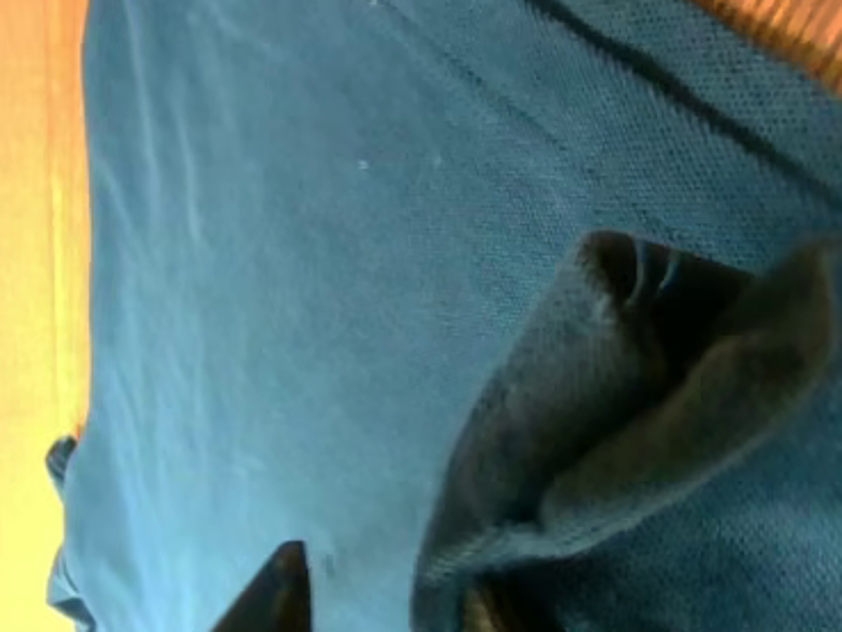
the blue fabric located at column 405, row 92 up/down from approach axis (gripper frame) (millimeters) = up: 46
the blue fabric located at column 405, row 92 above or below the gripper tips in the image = above
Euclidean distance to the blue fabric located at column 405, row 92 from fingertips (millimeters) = 105
